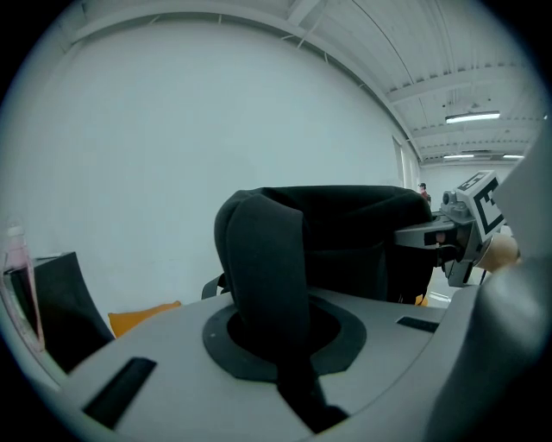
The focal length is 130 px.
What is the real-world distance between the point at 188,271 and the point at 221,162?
505mm

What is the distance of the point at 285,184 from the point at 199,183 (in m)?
0.420

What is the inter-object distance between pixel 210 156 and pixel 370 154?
5.046 feet

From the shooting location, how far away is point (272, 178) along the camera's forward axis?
2.144ft

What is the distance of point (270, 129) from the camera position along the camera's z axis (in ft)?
2.055

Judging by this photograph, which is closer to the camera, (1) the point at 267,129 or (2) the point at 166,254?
(2) the point at 166,254

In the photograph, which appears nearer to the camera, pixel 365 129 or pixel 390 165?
pixel 365 129

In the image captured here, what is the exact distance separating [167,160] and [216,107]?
34.5 cm

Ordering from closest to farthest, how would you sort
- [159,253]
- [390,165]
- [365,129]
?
[159,253] < [365,129] < [390,165]

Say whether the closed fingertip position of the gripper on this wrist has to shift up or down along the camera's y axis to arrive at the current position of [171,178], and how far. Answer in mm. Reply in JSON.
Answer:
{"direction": "up", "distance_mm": 229}

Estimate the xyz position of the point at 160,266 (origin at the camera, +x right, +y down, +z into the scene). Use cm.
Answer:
(-49.3, 19.4, 43.2)

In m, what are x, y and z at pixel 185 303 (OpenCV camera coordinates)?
(-0.431, 0.389, 0.479)

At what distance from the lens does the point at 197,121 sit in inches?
17.88

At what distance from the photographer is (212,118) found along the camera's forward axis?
48.5cm

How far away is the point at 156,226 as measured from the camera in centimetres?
42.2

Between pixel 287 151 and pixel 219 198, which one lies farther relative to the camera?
pixel 287 151

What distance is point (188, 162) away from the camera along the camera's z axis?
1.522ft

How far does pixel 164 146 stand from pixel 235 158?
0.325 meters

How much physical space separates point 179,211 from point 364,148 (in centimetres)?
160.7

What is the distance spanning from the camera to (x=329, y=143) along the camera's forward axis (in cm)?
84.2

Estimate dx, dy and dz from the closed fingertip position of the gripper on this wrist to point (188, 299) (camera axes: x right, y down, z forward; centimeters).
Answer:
(-41.9, 31.2, 37.8)

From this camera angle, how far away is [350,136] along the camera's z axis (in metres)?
0.974

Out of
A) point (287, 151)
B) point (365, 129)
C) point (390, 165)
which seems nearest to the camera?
point (287, 151)

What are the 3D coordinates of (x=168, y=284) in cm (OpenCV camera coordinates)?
(-47.8, 28.2, 44.7)

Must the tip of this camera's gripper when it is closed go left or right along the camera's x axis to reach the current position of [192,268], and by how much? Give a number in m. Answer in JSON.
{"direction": "left", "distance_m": 0.377}

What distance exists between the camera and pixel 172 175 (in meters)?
0.437

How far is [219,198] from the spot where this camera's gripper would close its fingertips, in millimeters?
523
